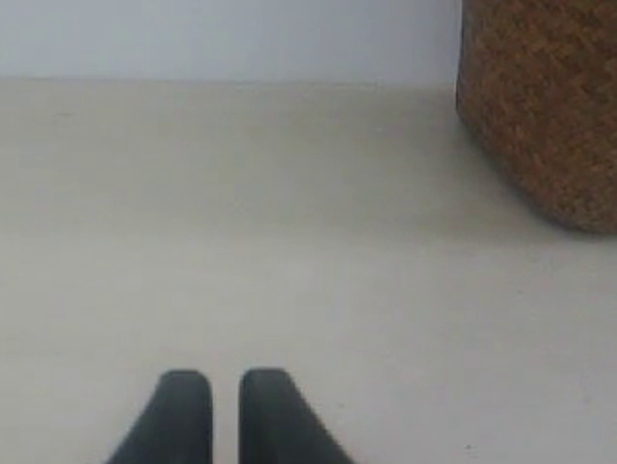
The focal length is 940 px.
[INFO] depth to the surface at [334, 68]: 69 cm.
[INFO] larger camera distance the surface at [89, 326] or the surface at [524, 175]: The surface at [524, 175].
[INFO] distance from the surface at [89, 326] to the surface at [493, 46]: 27 cm.
